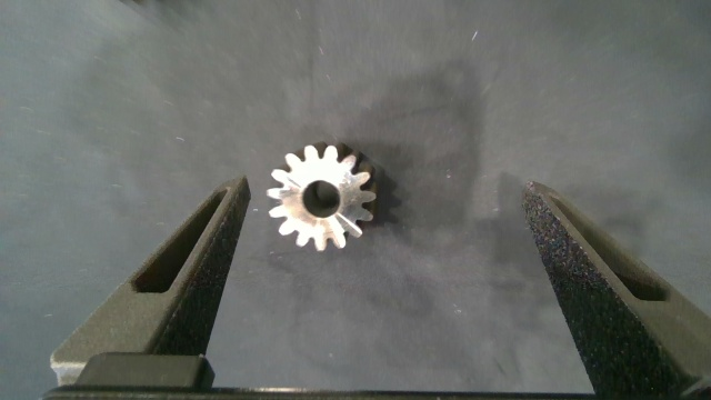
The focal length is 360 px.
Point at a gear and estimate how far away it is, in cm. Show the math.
Location: (322, 198)
Endpoints: (281, 202), (373, 191)
Apparent size = √((373 − 281)² + (202 − 191)²) = 93 px
Actual size ≈ 3.5 cm
Depth = focal length × actual size ÷ apparent size = 360 × 3.5 ÷ 93 = 13.5 cm
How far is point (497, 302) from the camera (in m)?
0.169
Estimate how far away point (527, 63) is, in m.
0.144
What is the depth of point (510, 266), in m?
0.165
